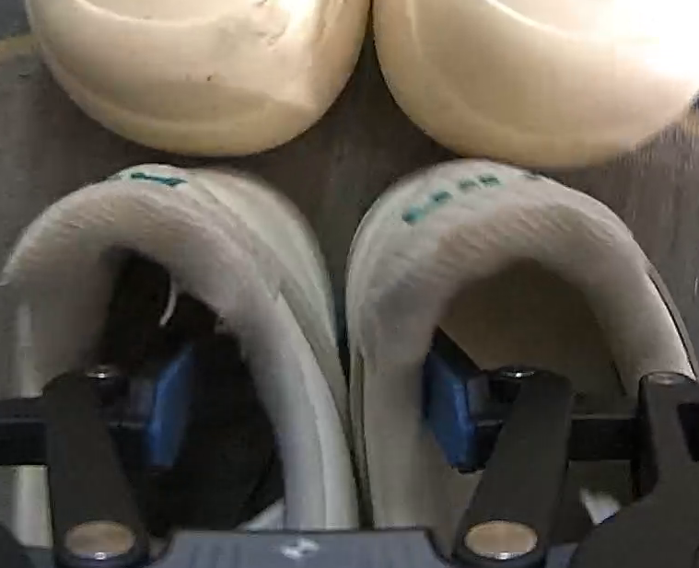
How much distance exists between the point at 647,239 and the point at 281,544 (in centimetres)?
12.0

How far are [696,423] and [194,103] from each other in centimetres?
10.6

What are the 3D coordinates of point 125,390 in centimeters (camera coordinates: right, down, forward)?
(-3.0, 1.5, 9.0)

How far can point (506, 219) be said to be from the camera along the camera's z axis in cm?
10.6

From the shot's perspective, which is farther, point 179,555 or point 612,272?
point 612,272

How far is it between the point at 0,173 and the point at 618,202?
0.497 ft

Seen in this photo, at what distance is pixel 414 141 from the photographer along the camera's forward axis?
0.15 m

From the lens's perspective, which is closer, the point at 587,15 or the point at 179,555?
the point at 179,555

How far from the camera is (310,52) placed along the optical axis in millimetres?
129

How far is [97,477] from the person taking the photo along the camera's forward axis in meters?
0.07

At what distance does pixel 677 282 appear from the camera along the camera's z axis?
15.0 cm

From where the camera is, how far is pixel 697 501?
6.4cm

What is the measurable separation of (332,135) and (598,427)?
94 mm

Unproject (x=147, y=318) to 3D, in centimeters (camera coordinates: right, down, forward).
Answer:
(-4.2, 0.8, 13.9)

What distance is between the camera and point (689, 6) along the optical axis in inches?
4.50

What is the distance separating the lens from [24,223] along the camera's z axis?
15.9 centimetres

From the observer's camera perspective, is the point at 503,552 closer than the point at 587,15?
Yes

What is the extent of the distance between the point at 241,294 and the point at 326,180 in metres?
0.06

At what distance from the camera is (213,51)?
0.12m

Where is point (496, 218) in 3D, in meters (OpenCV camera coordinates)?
(0.023, -0.010, 0.107)
